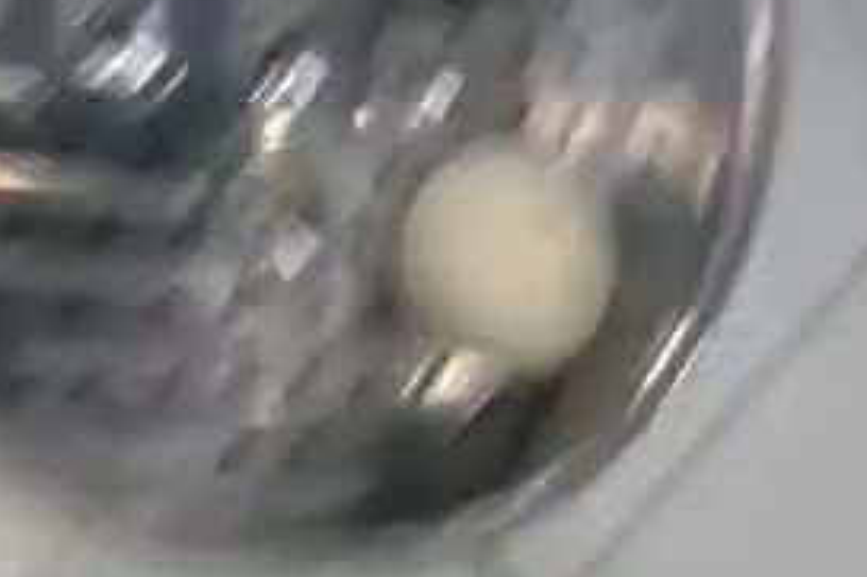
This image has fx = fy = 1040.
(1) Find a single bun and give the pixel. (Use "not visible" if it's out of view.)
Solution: x=502, y=262
